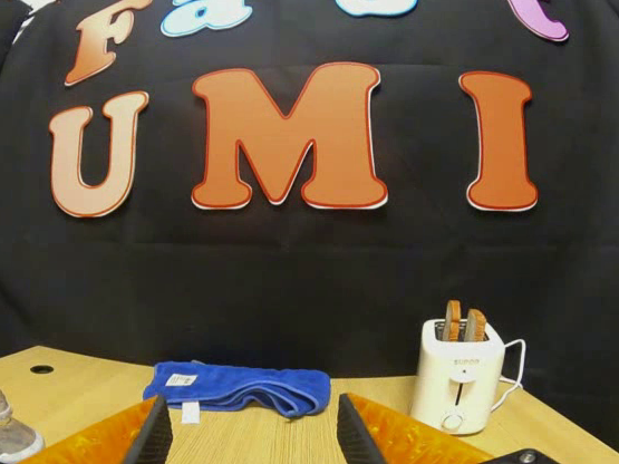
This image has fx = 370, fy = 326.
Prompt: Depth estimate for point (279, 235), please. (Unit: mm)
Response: Approx. 654 mm.

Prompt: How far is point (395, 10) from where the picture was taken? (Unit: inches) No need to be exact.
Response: Approx. 24 in.

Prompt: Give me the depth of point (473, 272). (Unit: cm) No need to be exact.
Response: Approx. 60 cm.

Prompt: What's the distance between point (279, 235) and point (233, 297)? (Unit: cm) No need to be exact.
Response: Approx. 16 cm.

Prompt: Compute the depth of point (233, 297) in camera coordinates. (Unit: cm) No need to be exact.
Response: Approx. 67 cm.

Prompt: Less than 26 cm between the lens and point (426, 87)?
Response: No.

